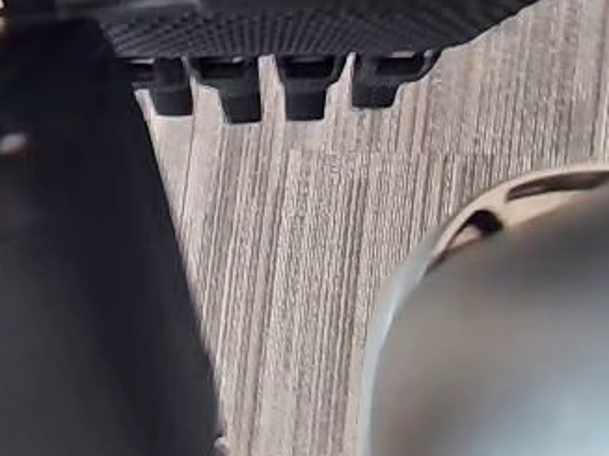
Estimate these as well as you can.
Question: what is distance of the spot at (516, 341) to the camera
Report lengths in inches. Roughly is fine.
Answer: 6

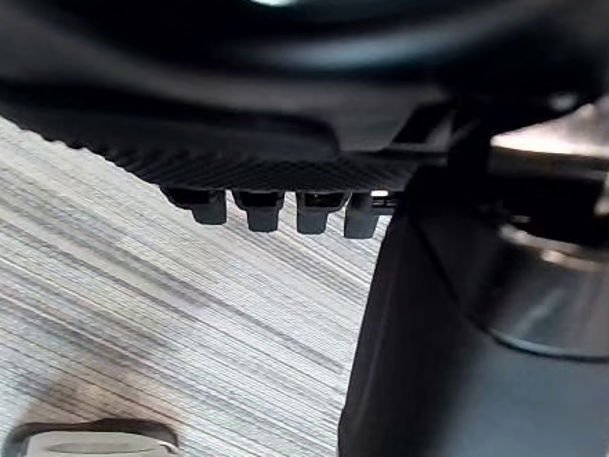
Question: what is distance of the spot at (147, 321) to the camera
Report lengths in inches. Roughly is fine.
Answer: 21

